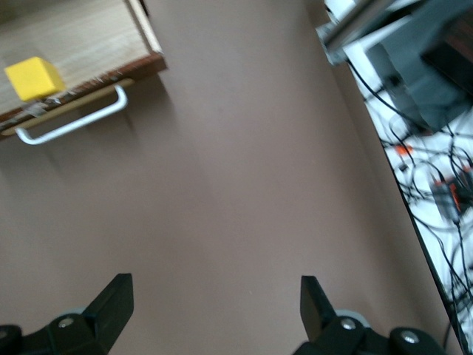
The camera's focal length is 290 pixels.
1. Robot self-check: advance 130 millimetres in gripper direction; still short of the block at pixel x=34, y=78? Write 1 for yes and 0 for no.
1
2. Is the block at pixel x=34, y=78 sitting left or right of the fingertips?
Left
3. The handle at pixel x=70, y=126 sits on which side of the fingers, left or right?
Left
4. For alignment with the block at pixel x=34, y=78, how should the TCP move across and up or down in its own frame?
Left by 27.4 centimetres, then up by 17.3 centimetres
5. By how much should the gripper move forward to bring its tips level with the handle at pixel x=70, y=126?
28.5 centimetres
